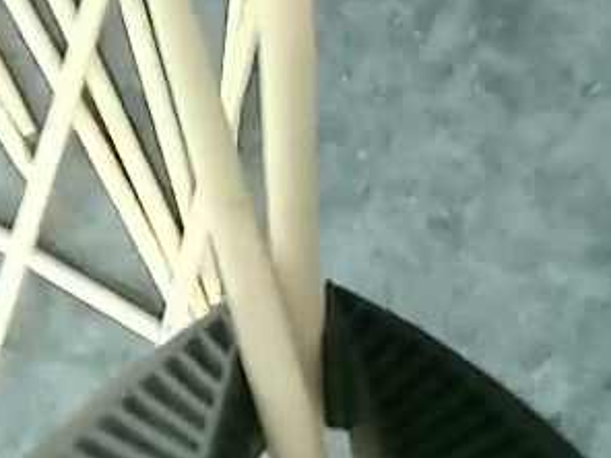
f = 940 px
The spot at <9, 271> is at a depth of 246 mm.
Measured in 3D, the distance from the spot at <351, 112> to the spot at <488, 440> is 116 mm.
Relative to the camera, the spot at <601, 118> sits at a depth of 197 mm.
